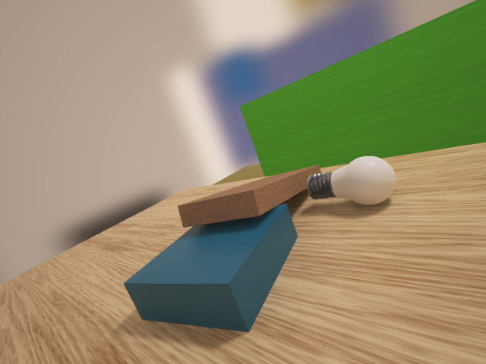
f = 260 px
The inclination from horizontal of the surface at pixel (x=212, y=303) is 90 deg.
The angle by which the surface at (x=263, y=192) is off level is 90 deg.
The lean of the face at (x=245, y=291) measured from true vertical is 0 deg.
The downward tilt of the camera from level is 12 deg.
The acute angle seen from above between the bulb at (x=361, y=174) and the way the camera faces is 46 deg.
